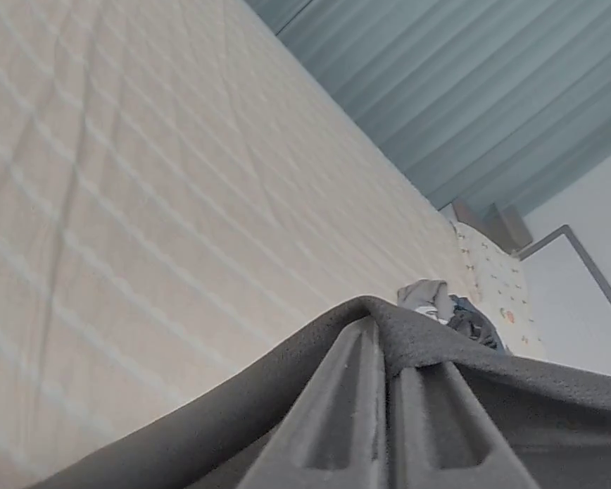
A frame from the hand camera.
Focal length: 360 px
* **the surface at (542, 184) distance from viewpoint:** 1.80 meters
* **the surface at (586, 118) camera depth:** 1.50 meters
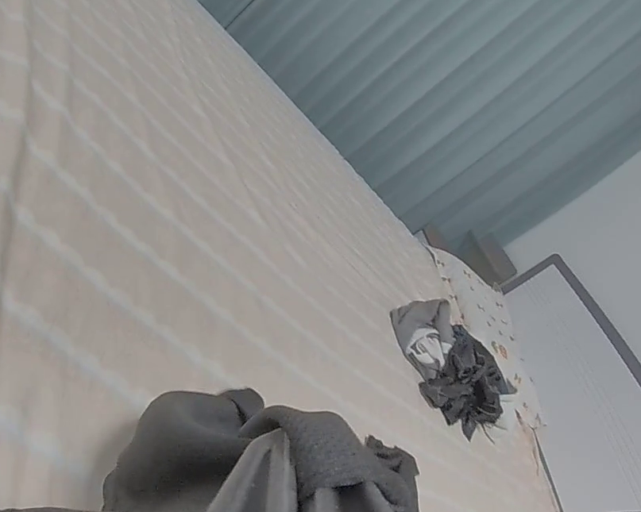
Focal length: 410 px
* **the surface at (287, 345) distance from viewpoint:** 0.53 meters
* **the surface at (317, 3) camera depth:** 1.49 meters
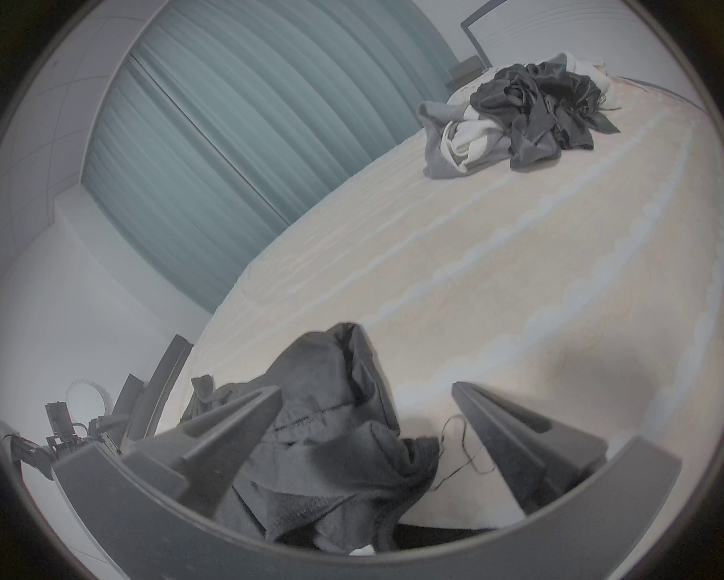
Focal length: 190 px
* **the surface at (501, 373) distance from viewpoint:** 0.08 meters
* **the surface at (325, 398) camera depth:** 0.13 meters
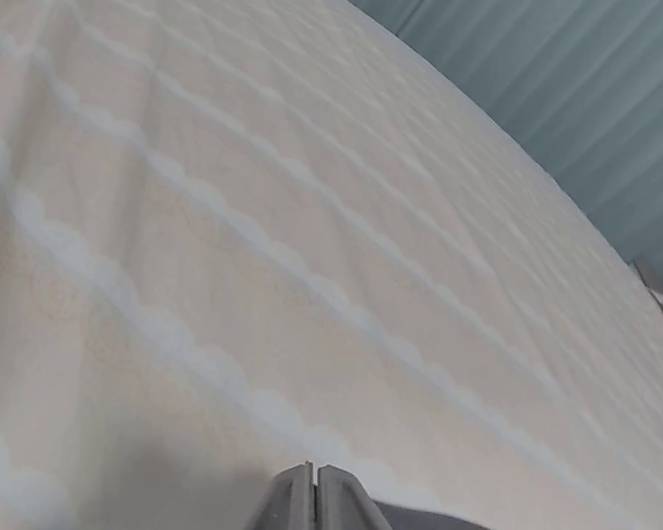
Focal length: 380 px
* **the surface at (627, 289) distance from viewpoint:** 0.82 meters
* **the surface at (64, 218) camera depth:** 0.14 meters
